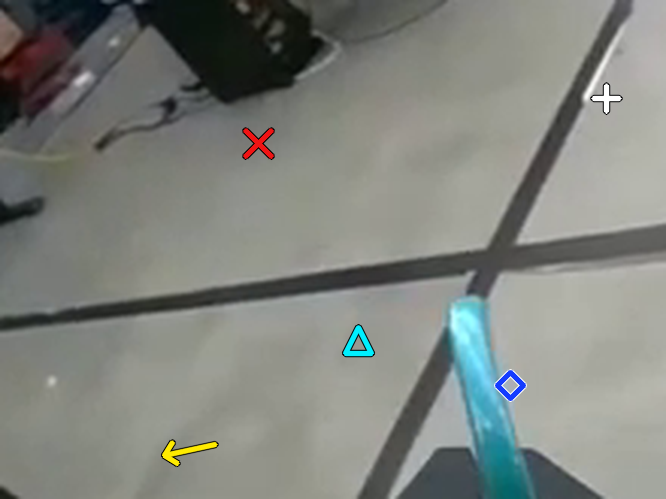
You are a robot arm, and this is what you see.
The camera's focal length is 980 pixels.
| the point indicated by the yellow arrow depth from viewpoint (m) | 2.3 |
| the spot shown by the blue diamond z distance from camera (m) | 1.7 |
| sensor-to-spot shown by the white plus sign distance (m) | 2.2 |
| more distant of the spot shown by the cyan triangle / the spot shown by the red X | spot shown by the red X |
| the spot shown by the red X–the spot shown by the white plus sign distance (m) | 1.4 |
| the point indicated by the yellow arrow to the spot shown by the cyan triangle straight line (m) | 0.6 |
